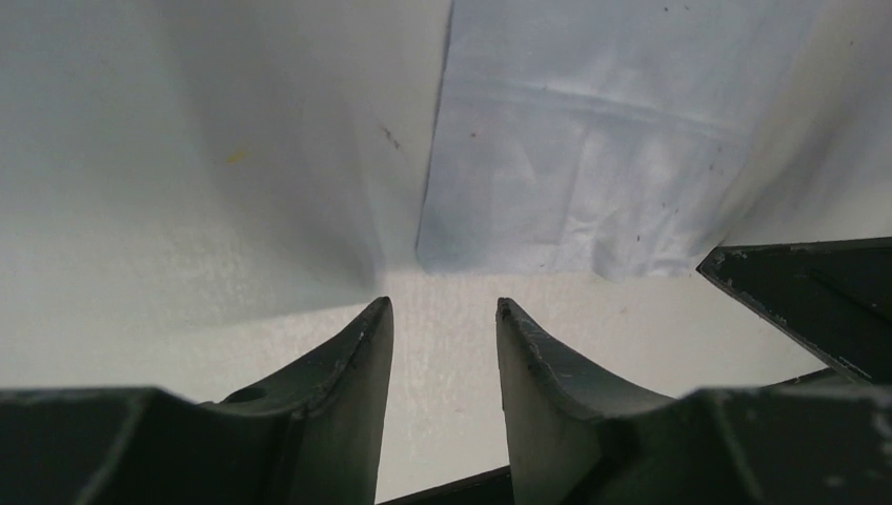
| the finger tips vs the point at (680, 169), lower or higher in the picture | lower |
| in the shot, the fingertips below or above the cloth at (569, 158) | below |
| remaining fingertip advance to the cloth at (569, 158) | 45 mm |
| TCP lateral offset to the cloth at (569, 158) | right 44 mm |
